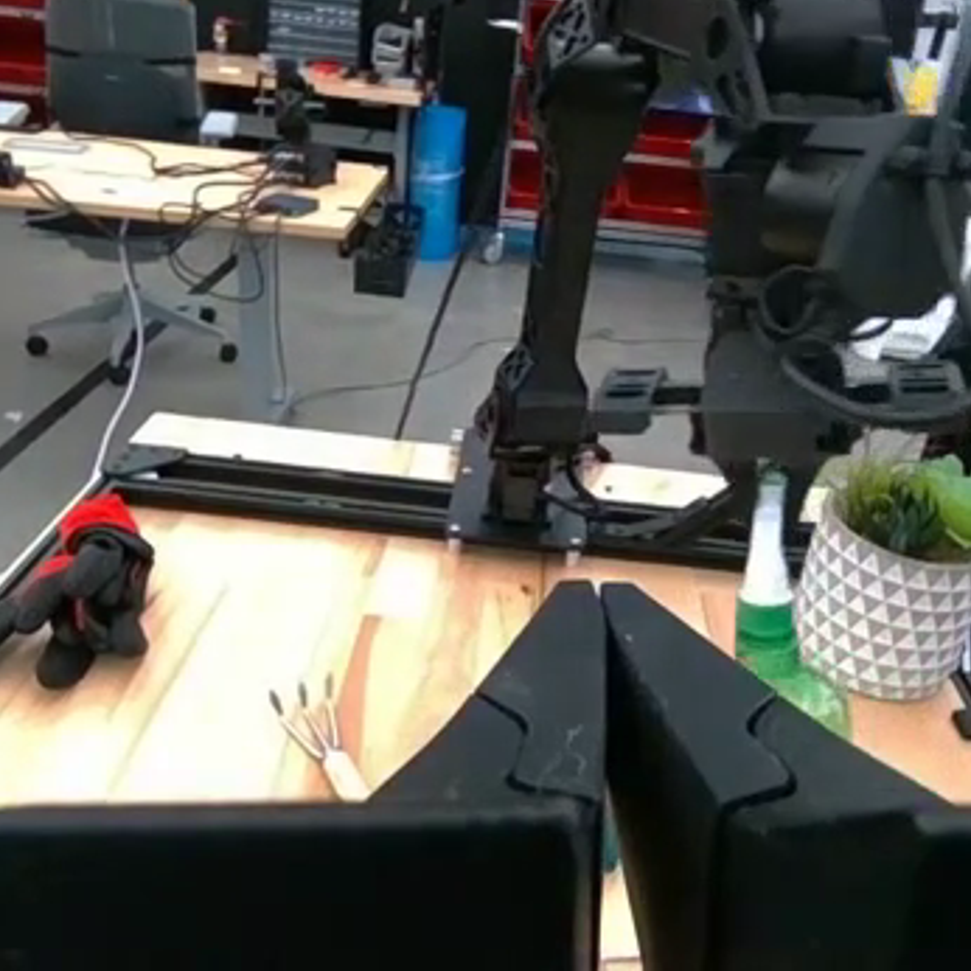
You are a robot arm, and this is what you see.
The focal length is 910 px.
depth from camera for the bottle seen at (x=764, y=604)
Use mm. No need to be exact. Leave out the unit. 468
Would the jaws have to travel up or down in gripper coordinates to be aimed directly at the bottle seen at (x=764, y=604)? down
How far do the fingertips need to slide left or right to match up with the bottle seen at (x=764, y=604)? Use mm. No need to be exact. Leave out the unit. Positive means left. -116
